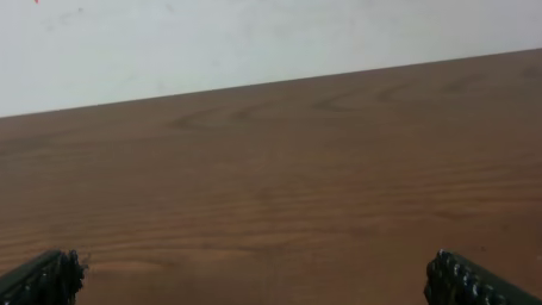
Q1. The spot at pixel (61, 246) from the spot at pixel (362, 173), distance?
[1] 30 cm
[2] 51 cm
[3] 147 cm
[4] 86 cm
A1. 1

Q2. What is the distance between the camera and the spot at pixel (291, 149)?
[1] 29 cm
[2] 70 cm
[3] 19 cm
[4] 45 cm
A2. 4

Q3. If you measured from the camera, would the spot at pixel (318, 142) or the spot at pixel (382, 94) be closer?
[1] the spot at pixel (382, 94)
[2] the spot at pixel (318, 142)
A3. 2

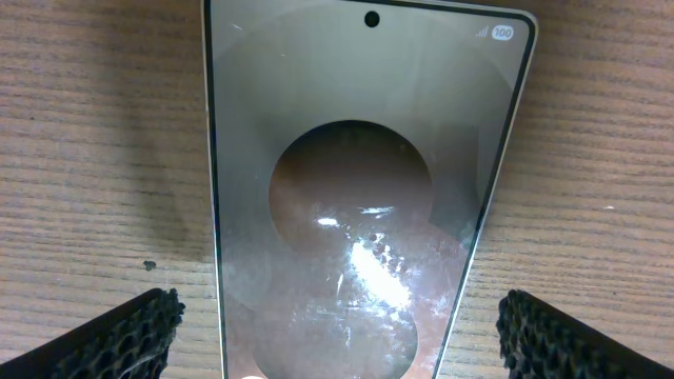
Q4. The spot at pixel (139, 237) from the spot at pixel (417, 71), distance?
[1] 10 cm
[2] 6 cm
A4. 1

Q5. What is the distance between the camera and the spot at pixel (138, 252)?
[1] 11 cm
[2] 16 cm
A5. 1

